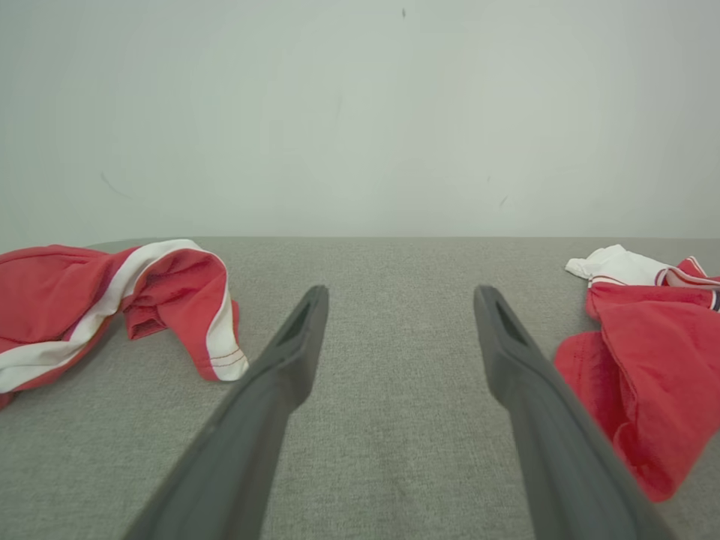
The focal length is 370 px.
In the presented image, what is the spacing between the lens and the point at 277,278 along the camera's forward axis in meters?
0.332

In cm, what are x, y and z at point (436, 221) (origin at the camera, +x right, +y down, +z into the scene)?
(12.2, -7.8, 57.6)

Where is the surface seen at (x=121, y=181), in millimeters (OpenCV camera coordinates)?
(-321, -119, 520)

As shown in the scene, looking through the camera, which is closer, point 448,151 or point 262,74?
point 262,74

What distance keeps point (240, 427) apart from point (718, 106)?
2.635ft

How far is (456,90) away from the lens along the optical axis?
492 mm

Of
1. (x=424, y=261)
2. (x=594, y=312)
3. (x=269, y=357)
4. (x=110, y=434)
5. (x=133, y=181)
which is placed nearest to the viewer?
(x=269, y=357)

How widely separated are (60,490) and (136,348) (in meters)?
0.096

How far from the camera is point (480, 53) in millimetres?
474

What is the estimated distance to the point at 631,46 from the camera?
477 millimetres

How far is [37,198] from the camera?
521mm

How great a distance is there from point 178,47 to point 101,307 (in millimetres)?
358

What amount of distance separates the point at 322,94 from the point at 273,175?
12.7cm

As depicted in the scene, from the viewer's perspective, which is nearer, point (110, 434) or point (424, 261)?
point (110, 434)

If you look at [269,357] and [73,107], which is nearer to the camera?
[269,357]

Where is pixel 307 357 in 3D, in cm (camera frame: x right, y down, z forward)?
(-1.2, 2.1, 8.6)

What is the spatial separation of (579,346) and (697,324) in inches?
2.67

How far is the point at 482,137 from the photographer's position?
522mm

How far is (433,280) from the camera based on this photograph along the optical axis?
1.087 ft

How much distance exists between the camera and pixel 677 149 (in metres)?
0.545

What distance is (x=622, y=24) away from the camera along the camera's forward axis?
0.465 metres

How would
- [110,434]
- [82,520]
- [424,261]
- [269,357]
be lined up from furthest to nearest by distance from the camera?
1. [424,261]
2. [110,434]
3. [82,520]
4. [269,357]

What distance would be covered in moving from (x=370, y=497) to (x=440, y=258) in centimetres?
25.1
